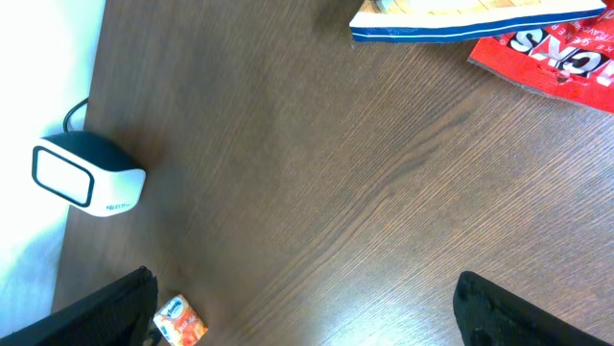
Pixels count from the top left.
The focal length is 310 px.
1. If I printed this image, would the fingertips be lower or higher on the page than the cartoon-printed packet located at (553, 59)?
The fingertips are lower in the image.
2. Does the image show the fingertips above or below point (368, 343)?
The fingertips appear above point (368, 343) in the image.
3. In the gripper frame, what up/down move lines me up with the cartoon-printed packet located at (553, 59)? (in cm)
The TCP, moving up or down in the end effector's frame to center on the cartoon-printed packet located at (553, 59), needs to go 5.5 centimetres up.
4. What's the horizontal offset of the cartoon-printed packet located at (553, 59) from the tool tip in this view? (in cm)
Taken left-right from the claw, the cartoon-printed packet located at (553, 59) is located 15.8 centimetres right.
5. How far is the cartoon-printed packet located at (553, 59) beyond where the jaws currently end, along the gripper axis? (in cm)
Measured along the approach axis, the fingertips are short of the cartoon-printed packet located at (553, 59) by 13.8 centimetres.
